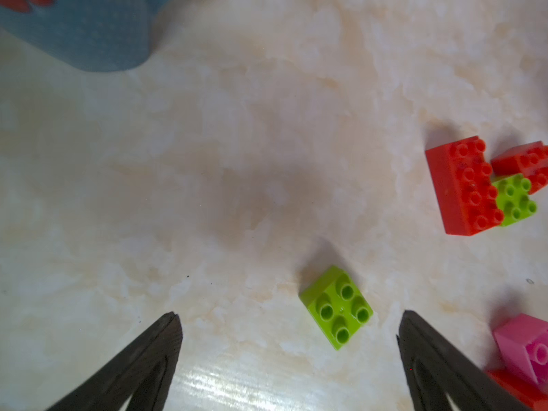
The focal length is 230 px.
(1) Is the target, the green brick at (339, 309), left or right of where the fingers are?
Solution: That's right.
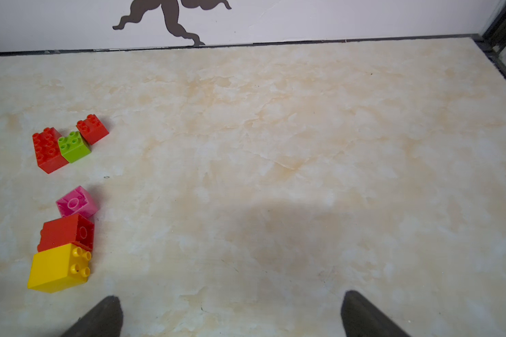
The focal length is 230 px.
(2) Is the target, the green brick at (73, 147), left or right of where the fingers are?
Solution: That's left.
